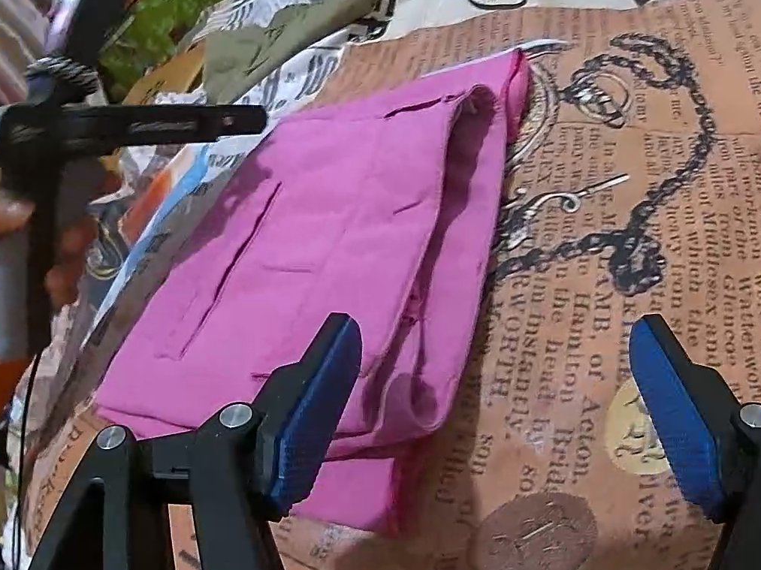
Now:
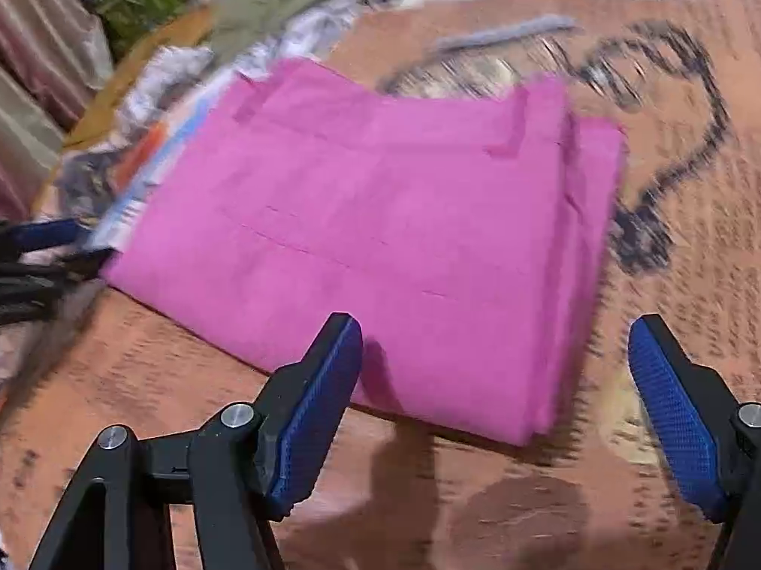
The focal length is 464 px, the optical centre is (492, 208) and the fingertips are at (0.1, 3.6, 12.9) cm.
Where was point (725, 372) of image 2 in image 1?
[724, 375]
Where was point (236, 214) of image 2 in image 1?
[241, 260]
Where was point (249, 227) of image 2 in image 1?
[254, 271]
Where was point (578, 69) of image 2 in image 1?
[563, 89]
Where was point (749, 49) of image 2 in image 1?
[731, 52]
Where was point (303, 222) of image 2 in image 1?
[306, 262]
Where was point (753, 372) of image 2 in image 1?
[749, 379]
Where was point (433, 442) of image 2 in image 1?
[448, 467]
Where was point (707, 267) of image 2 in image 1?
[700, 280]
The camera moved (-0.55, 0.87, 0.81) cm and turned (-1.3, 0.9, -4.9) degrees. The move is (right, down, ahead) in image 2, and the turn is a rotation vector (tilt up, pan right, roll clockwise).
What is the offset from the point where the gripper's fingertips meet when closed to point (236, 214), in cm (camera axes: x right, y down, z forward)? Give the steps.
Match in image 1: (241, 260)
Lens distortion: too large to triangulate
Depth ~ 18.0 cm
Right of the camera ~ -11.1 cm
Down from the camera ~ 0.3 cm
From the fingertips = (right, down, depth) - fingertips = (-11.1, 0.3, 18.0) - (0.1, 3.6, 12.9) = (-11.2, -3.3, 5.1) cm
Between the fingers? no
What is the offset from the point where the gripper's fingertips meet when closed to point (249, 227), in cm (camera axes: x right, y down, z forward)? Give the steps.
Match in image 1: (254, 271)
Lens distortion: too large to triangulate
Depth ~ 17.5 cm
Right of the camera ~ -10.2 cm
Down from the camera ~ 0.8 cm
From the fingertips = (right, down, depth) - fingertips = (-10.2, 0.8, 17.5) - (0.1, 3.6, 12.9) = (-10.3, -2.8, 4.6) cm
Between the fingers? no
